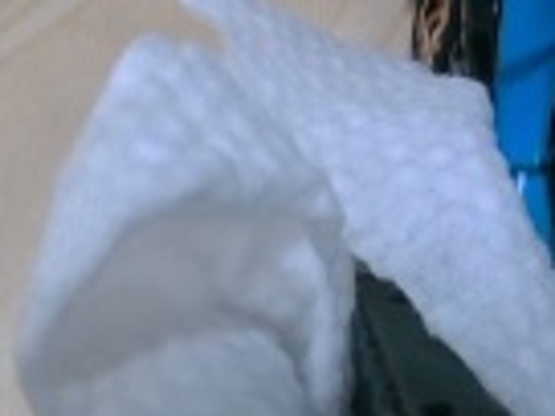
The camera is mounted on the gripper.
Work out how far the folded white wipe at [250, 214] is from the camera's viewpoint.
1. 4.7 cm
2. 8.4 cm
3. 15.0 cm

2. 8.4 cm

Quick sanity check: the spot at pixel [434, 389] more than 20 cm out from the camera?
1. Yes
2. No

2. No

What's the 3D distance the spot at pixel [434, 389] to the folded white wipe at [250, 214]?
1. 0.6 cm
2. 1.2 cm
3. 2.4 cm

3. 2.4 cm

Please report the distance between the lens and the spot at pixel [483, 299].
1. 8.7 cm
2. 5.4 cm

1. 8.7 cm

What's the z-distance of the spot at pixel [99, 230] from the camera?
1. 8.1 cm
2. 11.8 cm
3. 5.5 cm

1. 8.1 cm

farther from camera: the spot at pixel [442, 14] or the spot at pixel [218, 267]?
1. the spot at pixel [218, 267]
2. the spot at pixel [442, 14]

2. the spot at pixel [442, 14]

